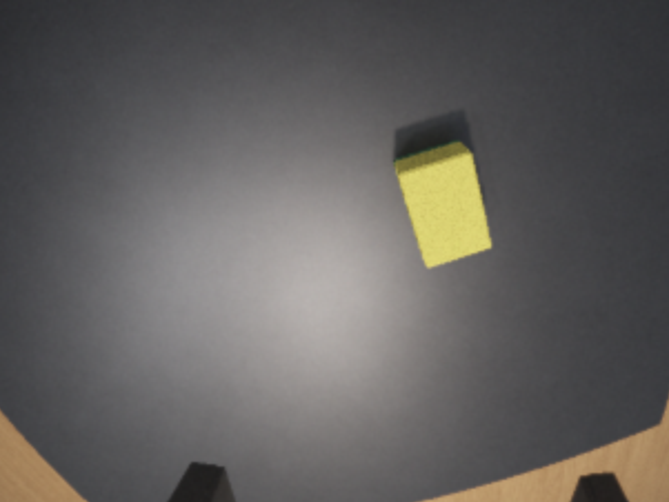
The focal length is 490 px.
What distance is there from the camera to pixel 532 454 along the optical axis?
63.8cm

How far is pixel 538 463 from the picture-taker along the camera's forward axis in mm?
653

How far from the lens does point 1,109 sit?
363 millimetres

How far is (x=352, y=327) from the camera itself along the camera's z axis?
19.59 inches

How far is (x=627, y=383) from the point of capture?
0.58 m

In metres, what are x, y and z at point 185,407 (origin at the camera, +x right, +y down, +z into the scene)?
(-0.181, 0.184, 0.547)

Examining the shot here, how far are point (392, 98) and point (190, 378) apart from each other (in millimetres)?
367

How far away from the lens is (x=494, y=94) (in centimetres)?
38.3

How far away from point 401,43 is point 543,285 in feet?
0.95

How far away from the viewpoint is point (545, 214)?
0.44m

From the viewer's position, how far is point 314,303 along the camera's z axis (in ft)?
1.58

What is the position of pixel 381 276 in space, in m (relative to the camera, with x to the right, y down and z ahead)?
(0.045, 0.025, 0.469)

